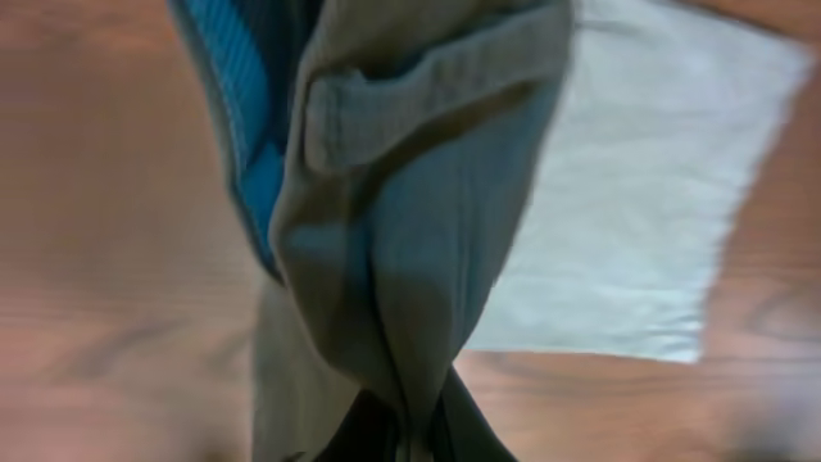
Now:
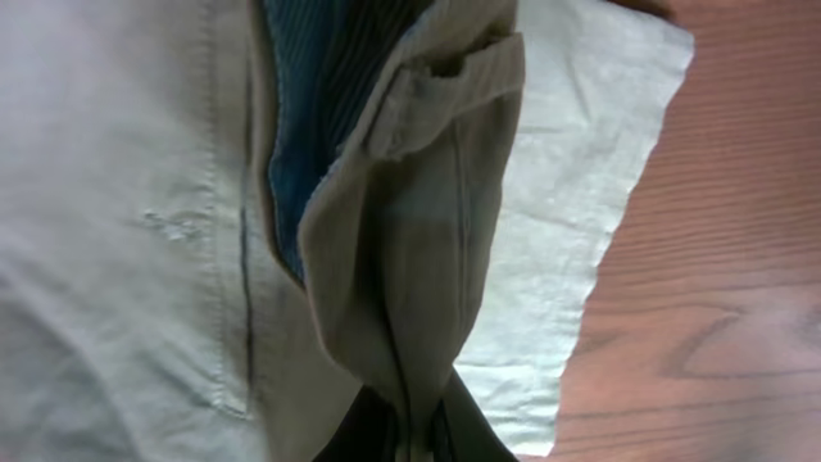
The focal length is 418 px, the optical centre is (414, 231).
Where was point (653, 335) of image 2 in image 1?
[741, 296]
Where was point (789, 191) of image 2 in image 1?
out of view
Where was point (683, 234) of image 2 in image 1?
[769, 220]
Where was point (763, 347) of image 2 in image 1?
[819, 316]
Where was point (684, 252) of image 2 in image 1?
[769, 233]
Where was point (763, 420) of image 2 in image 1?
[815, 379]
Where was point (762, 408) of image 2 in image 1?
[815, 369]
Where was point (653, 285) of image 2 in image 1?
[745, 256]
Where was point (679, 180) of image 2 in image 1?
[771, 180]
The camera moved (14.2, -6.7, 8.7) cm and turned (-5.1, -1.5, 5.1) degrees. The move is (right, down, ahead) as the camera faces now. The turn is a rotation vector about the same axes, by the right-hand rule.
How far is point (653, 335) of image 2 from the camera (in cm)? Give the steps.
In image 1: (741, 296)
Lens distortion: small
Without the rotation = (741, 296) rotated by (5.1, 1.5, -5.1) degrees = (760, 229)
Shift in x = 760 − 653 = 107 px
Pixels from centre = 760 − 414 = 346 px
Depth = (focal length × move right − pixels from centre × move ahead) ÷ shift = (418 × 14.2 − 346 × 8.7) ÷ 107 = (5935.6 − 3010.2) ÷ 107 = 2925.4 ÷ 107 = 27.3 cm
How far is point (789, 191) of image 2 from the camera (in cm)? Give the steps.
In image 1: out of view, so can't triangulate
Depth ≈ 24.2 cm
